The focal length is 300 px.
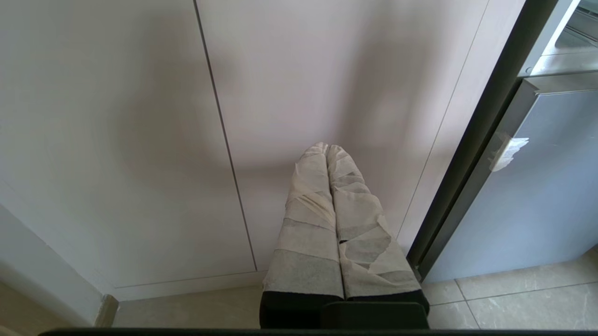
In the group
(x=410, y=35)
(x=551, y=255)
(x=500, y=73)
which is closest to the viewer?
(x=410, y=35)

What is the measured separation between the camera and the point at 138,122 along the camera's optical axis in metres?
0.542

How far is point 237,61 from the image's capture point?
0.494m

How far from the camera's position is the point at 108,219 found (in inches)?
27.65

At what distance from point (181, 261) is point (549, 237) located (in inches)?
44.30

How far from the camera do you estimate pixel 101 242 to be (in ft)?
2.473

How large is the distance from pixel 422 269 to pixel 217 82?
3.015 ft

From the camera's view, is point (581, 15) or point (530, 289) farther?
point (530, 289)

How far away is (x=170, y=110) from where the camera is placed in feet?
1.757

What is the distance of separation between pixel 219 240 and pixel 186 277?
22.8cm

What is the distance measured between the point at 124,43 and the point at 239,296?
0.858 meters

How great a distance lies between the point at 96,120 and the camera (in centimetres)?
52.5

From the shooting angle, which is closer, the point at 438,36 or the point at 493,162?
the point at 438,36

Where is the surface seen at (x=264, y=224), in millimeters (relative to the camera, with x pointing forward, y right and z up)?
(818, -91, -143)

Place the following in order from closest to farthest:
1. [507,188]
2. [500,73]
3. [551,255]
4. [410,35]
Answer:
[410,35] → [500,73] → [507,188] → [551,255]

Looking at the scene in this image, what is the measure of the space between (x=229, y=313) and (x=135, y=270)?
1.077 ft

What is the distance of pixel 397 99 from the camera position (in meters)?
0.598

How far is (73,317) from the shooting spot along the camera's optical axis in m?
0.787

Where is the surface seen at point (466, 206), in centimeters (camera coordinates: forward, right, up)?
(77.2, 42.7, -9.0)

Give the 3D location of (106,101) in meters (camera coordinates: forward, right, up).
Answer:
(0.504, -0.318, 0.115)

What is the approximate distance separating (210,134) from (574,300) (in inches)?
52.43

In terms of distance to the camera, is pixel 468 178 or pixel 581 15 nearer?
pixel 581 15

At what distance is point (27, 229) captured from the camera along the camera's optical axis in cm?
67.1
